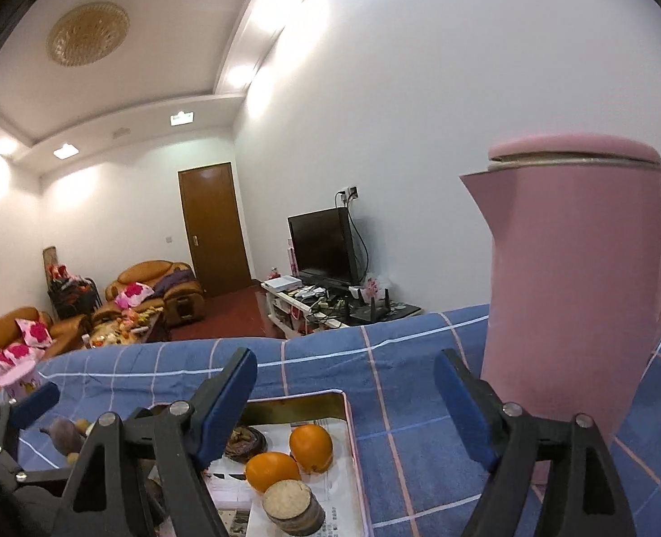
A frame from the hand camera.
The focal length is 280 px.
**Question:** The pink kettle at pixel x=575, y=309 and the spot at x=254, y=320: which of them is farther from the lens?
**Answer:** spot at x=254, y=320

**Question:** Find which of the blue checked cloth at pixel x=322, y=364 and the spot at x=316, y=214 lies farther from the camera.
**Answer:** spot at x=316, y=214

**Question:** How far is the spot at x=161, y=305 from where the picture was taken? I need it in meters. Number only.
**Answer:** 2.67

